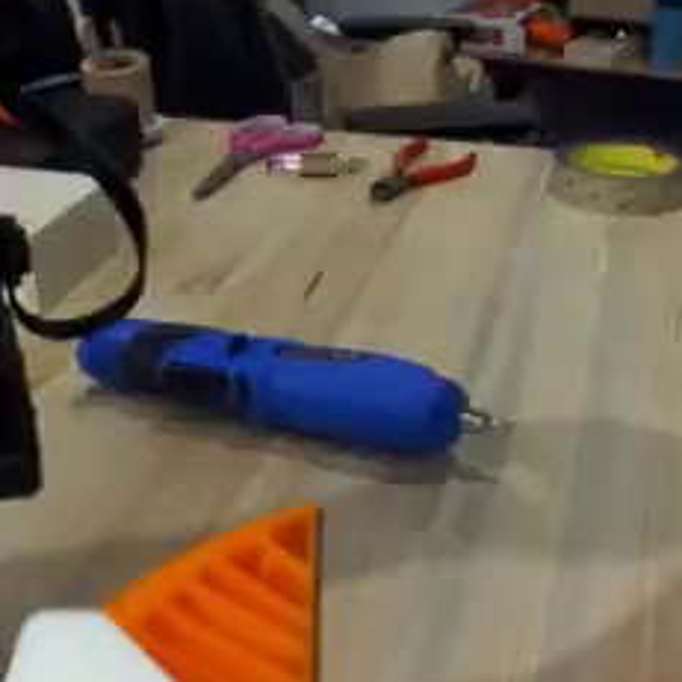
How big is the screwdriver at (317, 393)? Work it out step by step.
Physical span ≈ 21.5 cm
Opposite edges: (76, 356), (491, 420)
Span in the image = √((491 - 76)² + (420 - 356)²) = 420 px
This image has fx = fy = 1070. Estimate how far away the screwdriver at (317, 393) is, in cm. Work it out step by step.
Depth = focal length · physical span / span in the image = 1070 · 21.5 / 420 = 54.8 cm
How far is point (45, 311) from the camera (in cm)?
66.0
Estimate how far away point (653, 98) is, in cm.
196.9
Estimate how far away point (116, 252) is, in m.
0.739
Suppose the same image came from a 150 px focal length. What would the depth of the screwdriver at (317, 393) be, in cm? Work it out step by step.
Depth = focal length · physical span / span in the image = 150 · 21.5 / 420 = 7.7 cm
